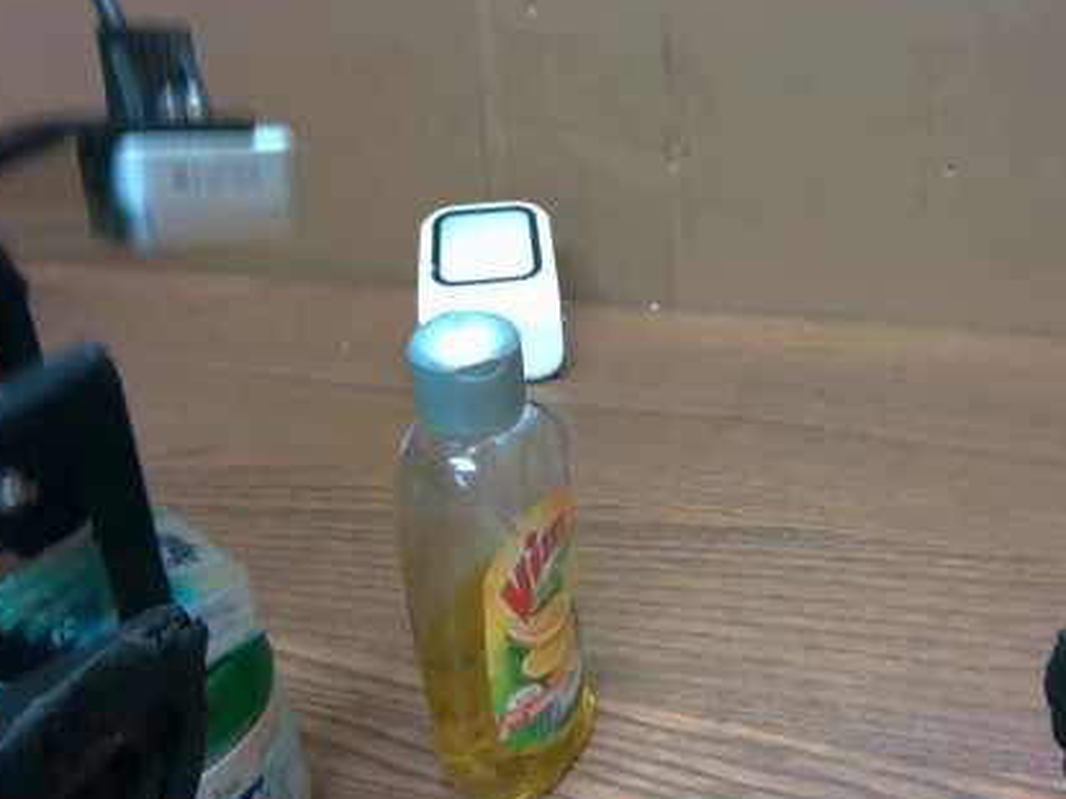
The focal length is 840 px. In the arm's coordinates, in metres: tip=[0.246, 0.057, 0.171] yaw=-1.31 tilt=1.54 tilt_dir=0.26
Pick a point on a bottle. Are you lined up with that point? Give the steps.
Bottle: at (486, 515)
Where the gripper would land, going straight down: below the image
Offset right in the image ~ -0.050 m
Offset up in the image ~ 0.120 m
Image right, in the arm's axes = (cos(yaw), sin(yaw)) = (cos(-1.31), sin(-1.31)) = (0.258, -0.966)
Image up, in the arm's axes = (-sin(yaw), cos(yaw)) = (0.966, 0.258)
Move = offset right * image right + offset up * image up = -0.050 * (0.258, -0.966) + 0.120 * (0.966, 0.258) = (0.103, 0.079) m
Target = tip + move = (0.246, 0.057) + (0.103, 0.079) = (0.349, 0.136) m
Distance to move = sqrt(0.103**2 + 0.079**2) = 0.130 m
Lined up (within 0.02 m)? 0.130 >= 0.02, so no
